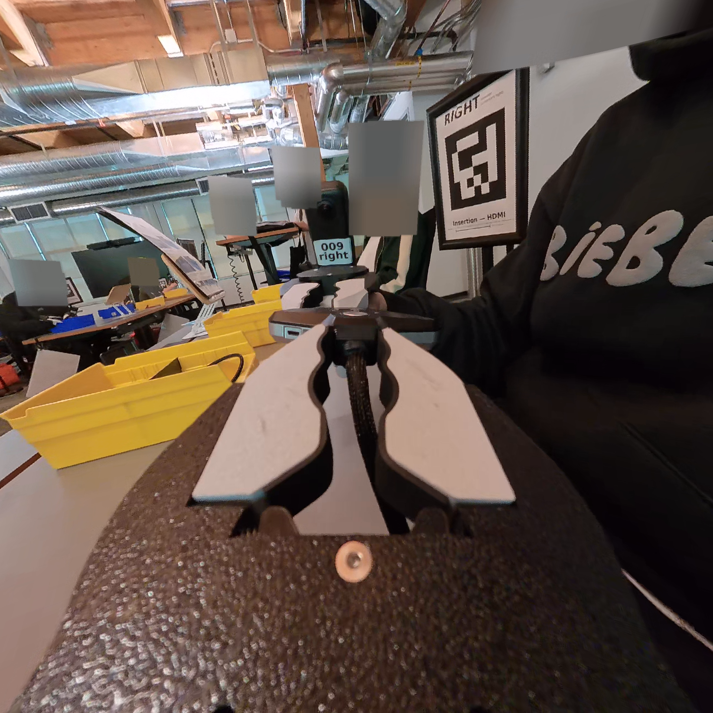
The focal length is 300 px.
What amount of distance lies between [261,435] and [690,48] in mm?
369

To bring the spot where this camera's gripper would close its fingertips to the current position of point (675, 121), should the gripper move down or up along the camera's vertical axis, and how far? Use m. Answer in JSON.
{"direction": "up", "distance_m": 0.165}

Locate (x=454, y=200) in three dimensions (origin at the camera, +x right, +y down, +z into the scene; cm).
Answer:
(23.1, -36.9, 70.8)

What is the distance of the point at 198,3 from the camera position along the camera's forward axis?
2886mm

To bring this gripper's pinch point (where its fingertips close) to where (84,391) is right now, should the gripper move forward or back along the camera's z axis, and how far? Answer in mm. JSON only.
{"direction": "forward", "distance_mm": 382}

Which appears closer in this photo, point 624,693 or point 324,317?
point 624,693

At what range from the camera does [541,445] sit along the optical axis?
0.28 metres

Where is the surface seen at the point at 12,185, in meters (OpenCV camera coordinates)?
(-5.273, -2.627, 4.584)

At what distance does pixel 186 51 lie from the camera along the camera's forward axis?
10.235 feet

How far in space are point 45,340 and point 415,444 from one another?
380.8 centimetres

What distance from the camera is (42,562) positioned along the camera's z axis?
28.2cm

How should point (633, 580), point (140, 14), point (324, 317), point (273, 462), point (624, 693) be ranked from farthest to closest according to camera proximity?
point (140, 14) > point (633, 580) > point (324, 317) > point (273, 462) > point (624, 693)

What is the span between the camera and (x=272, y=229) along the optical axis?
2784 mm

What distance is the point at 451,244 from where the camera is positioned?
76.2 cm

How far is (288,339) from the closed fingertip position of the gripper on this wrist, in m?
0.04

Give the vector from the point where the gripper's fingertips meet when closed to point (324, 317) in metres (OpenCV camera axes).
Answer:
(-0.017, -0.011, 0.023)

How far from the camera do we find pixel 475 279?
3958 millimetres

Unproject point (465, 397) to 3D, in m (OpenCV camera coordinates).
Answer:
(0.032, 0.012, 0.088)

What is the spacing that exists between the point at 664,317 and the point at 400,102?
186.65 inches

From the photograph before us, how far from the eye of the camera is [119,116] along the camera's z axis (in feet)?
11.41

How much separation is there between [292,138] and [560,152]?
3.64 meters

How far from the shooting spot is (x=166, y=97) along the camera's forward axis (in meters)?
2.84

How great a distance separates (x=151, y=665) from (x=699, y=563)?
0.884 ft

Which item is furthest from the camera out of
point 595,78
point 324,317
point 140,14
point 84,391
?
point 140,14

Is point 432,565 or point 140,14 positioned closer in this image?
point 432,565

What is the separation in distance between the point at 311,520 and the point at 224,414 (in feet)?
0.75

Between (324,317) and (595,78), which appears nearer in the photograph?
(324,317)
